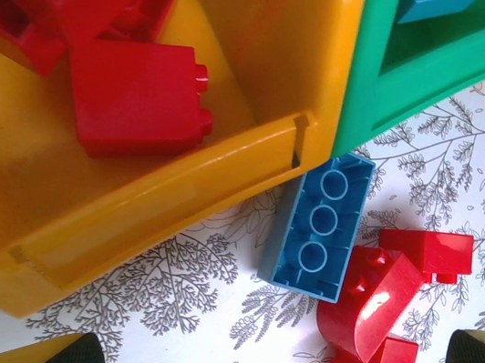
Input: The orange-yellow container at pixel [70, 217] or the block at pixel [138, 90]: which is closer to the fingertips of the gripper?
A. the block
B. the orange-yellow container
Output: B.
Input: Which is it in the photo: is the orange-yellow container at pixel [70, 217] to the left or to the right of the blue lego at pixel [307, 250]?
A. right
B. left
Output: B.
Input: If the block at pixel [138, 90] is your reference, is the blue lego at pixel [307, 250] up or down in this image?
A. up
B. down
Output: B.
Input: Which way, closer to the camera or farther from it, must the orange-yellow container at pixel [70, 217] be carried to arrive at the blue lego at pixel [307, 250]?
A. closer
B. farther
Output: B.
